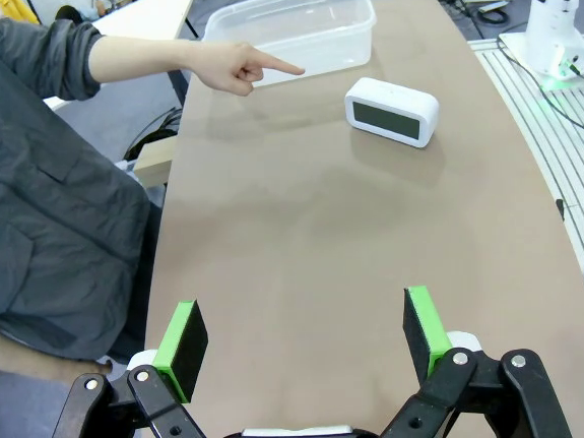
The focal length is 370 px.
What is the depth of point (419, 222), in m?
0.474
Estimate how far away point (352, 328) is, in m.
0.420
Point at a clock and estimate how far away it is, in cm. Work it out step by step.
Location: (399, 113)
Edge pixels: (345, 96), (435, 124)
Span in the image = sqrt((435 - 345)**2 + (124 - 96)**2) = 94 px
Physical span ~ 14.0 cm
Depth = focal length * physical span / span in the image = 370 * 14.0 / 94 = 55.1 cm
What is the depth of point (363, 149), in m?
0.560
